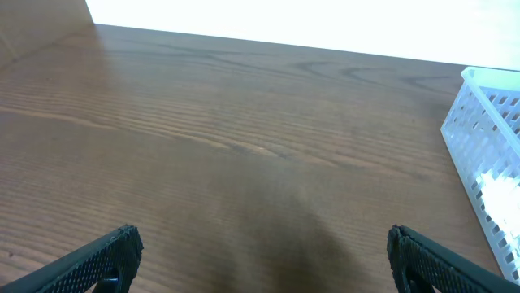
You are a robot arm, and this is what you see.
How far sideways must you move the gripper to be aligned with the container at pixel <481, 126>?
23cm right

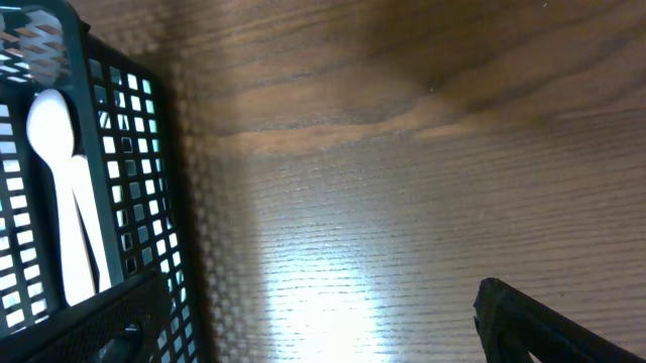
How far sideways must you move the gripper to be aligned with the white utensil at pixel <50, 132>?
19cm left

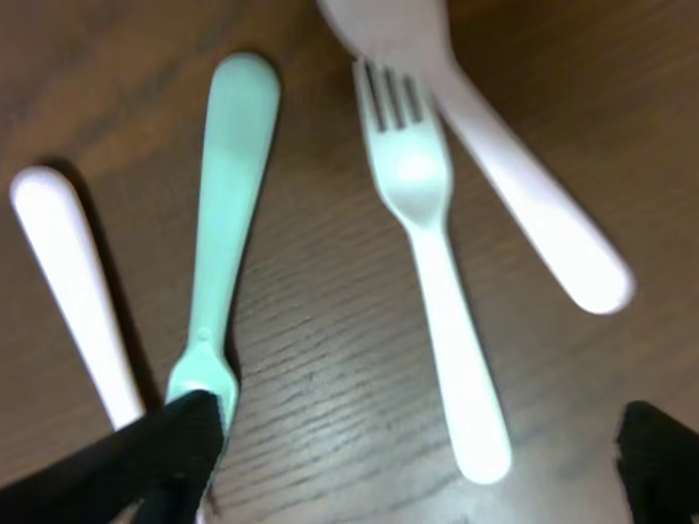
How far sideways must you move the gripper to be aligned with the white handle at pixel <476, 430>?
2cm right

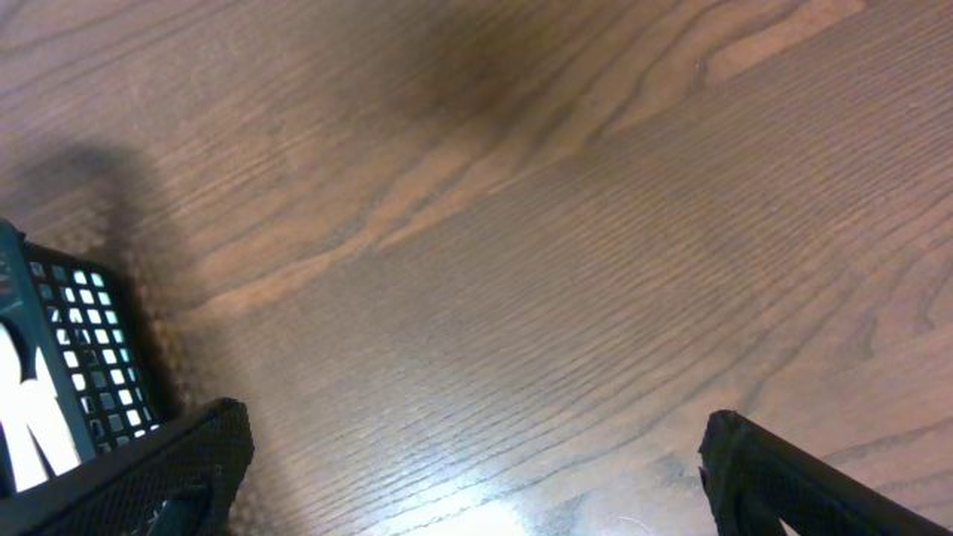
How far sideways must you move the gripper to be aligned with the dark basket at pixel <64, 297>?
22cm left

